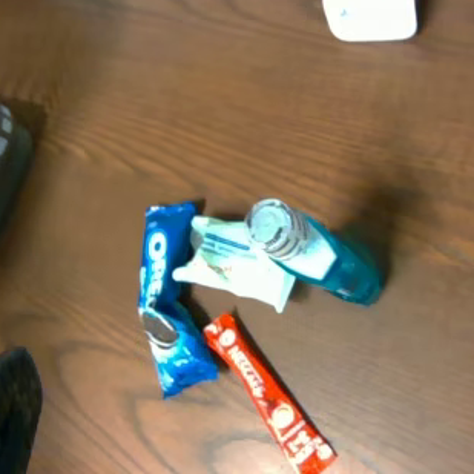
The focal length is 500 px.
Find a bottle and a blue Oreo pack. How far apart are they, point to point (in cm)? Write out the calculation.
Bottle: pixel (319, 258), depth ≈ 31.7 cm
Blue Oreo pack: pixel (180, 352), depth ≈ 45.0 cm
Gap in the image plane ≈ 15.3 cm
Depth gap = 45.0 - 31.7 = 13.3 cm
Distance = √(gap in the image plane² + depth gap²) = √(15.3² + 13.3²) = 20.3 cm
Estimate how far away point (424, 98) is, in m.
0.47
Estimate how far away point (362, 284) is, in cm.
38.7
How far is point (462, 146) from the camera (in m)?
0.44
